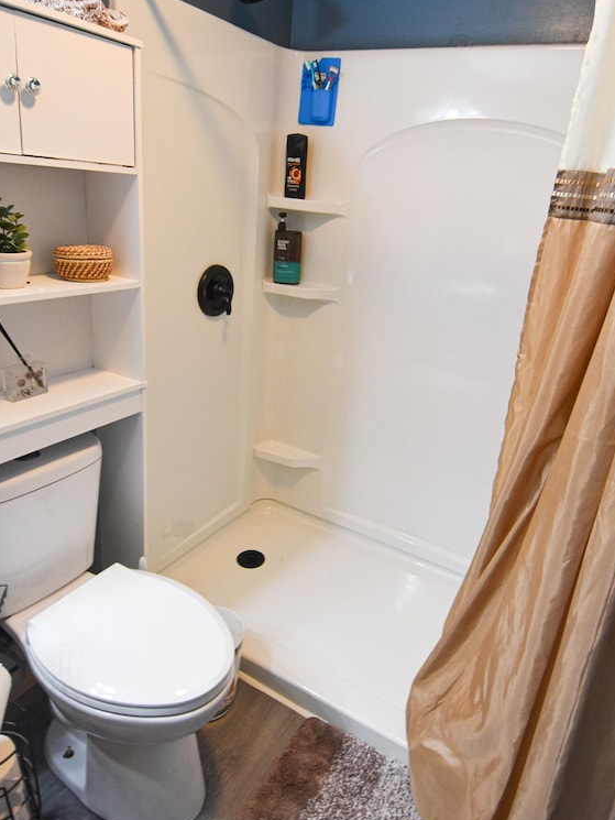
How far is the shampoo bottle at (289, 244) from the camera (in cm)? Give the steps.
Edge pixels: (284, 212), (281, 284)
True span ≈ 27.7 cm
Span in the image = sqrt((284 - 281)^2 + (284 - 212)^2) = 72 px
Focal length ≈ 550 px
Distance = focal length * true span / span in the image = 550 * 27.7 / 72 = 211.6 cm
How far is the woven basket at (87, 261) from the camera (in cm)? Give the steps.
Edge pixels: (53, 263), (113, 263)
True span ≈ 14.9 cm
Span in the image = 113 - 53 = 60 px
Distance = focal length * true span / span in the image = 550 * 14.9 / 60 = 136.6 cm
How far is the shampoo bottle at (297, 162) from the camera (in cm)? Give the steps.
Edge pixels: (297, 133), (294, 199)
True span ≈ 24.1 cm
Span in the image = sqrt((297 - 294)^2 + (199 - 133)^2) = 66 px
Distance = focal length * true span / span in the image = 550 * 24.1 / 66 = 200.8 cm
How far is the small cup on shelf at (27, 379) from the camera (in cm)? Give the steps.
Edge pixels: (1, 381), (48, 381)
True span ≈ 11.4 cm
Span in the image = 48 - 1 = 47 px
Distance = focal length * true span / span in the image = 550 * 11.4 / 47 = 133.4 cm
